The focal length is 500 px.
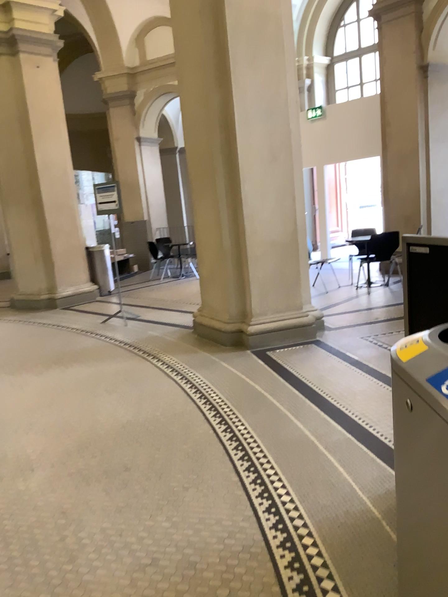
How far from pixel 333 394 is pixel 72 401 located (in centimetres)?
199

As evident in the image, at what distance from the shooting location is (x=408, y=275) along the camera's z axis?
2.13 m

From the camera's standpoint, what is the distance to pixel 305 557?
1.94 metres

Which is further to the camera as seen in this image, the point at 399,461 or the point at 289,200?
the point at 289,200

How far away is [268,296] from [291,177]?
3.78ft

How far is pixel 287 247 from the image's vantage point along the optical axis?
478 cm

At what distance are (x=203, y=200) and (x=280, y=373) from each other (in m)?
1.92

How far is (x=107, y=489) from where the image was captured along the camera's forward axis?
8.43 ft

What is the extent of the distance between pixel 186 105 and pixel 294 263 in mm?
1869

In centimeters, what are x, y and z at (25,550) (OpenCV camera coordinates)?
(-87, 110, 216)

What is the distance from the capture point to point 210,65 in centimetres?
459

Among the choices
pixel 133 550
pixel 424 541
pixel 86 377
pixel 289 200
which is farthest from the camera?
pixel 289 200

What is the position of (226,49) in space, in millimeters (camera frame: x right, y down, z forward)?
(13, -2189, 4395)

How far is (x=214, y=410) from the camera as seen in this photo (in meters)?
3.45

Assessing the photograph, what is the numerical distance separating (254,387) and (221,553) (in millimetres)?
1842

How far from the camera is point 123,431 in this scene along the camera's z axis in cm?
325

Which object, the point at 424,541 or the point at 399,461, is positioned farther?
the point at 399,461

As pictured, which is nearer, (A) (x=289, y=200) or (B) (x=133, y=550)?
(B) (x=133, y=550)

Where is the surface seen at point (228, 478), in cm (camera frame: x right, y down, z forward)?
(2, 94, 258)

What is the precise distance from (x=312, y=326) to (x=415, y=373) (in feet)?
12.7

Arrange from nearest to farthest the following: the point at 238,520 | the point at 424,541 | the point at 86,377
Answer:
the point at 424,541, the point at 238,520, the point at 86,377

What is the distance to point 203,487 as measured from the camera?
252 centimetres

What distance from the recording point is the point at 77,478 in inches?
107
